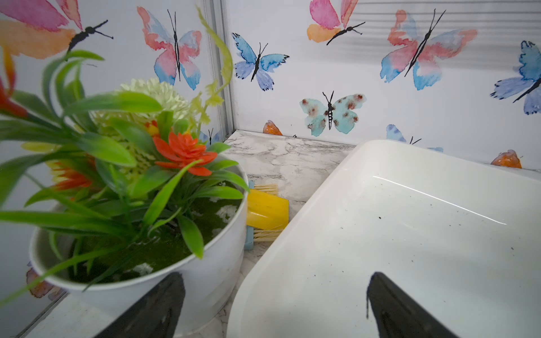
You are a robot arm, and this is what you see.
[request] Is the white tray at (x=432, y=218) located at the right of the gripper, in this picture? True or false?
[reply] true
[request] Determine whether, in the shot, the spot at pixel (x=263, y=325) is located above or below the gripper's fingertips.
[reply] below
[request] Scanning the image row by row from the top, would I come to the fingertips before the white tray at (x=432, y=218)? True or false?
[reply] false
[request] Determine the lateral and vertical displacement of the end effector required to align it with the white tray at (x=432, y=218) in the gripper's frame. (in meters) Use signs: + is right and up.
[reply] 0.226, -0.088
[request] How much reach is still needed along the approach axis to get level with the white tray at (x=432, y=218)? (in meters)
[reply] 0.148
